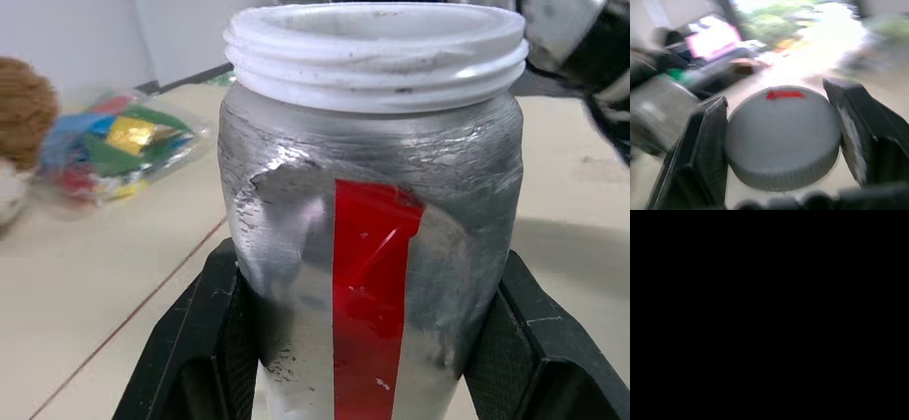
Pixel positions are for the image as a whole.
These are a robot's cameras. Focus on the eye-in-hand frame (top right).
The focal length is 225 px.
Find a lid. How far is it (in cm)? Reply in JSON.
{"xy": [782, 134], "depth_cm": 8.2}
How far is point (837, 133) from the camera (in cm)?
7.7
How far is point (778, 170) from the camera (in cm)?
7.3
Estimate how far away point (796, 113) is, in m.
0.088
